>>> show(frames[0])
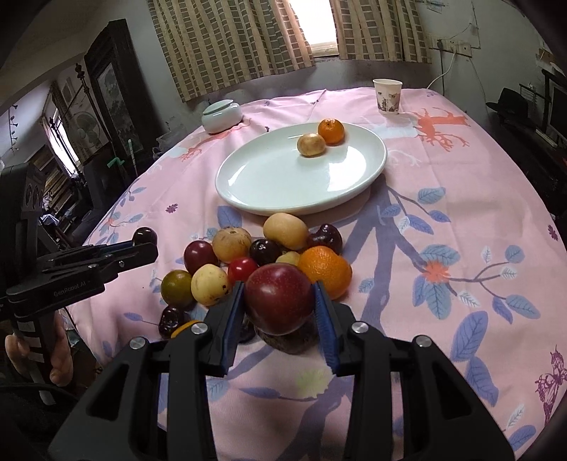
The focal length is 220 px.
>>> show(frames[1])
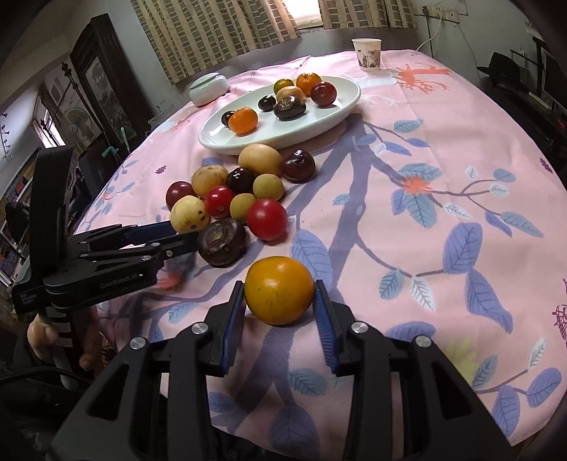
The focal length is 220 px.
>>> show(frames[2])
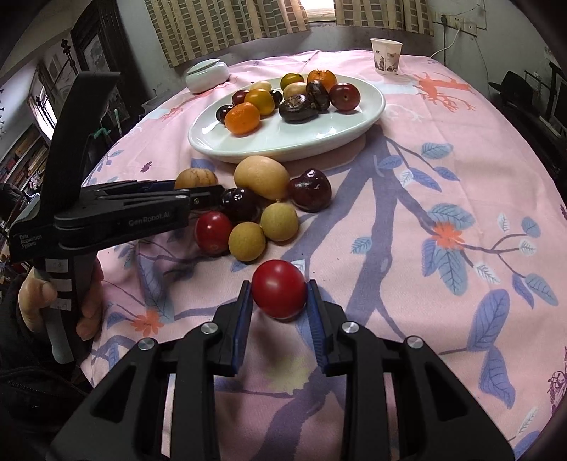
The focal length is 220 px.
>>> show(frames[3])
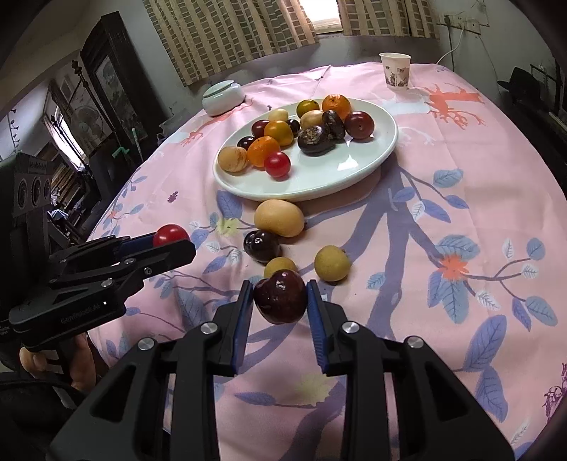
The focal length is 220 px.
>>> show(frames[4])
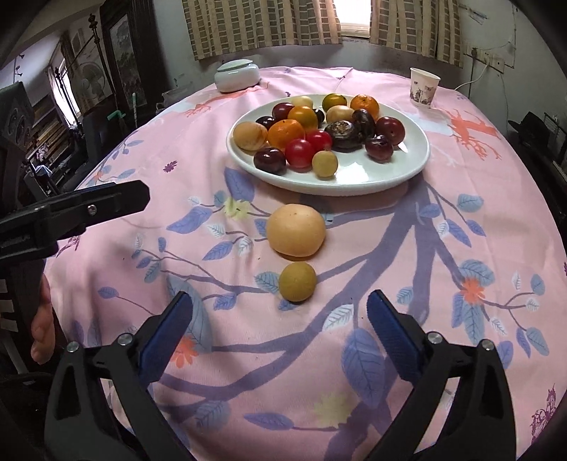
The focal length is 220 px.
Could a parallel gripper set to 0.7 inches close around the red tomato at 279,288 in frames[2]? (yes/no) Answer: no
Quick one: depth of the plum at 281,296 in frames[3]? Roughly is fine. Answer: approx. 4 inches
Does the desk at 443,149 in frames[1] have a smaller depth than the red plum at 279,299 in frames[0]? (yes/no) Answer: no
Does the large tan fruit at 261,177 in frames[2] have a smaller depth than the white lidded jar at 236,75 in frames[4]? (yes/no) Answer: yes
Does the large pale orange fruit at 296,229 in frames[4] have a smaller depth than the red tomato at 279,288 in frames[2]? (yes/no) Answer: no
